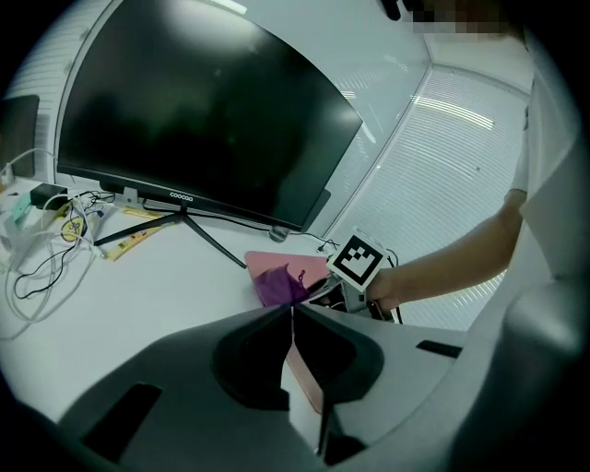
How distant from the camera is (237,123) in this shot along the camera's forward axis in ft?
0.63

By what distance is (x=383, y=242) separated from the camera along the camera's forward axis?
25.49 inches

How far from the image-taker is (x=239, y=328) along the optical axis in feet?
0.20

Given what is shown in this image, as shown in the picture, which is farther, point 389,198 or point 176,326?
point 389,198

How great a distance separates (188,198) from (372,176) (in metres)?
0.88

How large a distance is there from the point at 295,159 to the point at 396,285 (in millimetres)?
307

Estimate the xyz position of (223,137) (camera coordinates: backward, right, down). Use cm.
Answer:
(-19.6, -11.9, -17.1)

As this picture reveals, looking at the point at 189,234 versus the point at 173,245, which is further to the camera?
the point at 189,234

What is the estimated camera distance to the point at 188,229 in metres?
0.31

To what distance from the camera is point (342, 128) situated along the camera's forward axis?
281 millimetres

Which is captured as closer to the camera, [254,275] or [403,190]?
[254,275]

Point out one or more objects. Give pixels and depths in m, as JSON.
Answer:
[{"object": "thin stand", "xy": [183, 218], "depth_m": 0.295}, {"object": "purple cloth", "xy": [276, 286], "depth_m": 0.255}, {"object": "dark curved monitor", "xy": [203, 121], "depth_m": 0.164}]

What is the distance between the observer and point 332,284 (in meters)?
0.20

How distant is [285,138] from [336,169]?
454 mm

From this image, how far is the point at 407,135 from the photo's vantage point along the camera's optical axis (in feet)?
1.87

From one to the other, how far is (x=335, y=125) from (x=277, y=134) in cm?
14.8

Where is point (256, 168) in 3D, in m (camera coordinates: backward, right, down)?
(-0.256, -0.072, -0.137)

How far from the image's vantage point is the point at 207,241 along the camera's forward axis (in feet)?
1.02
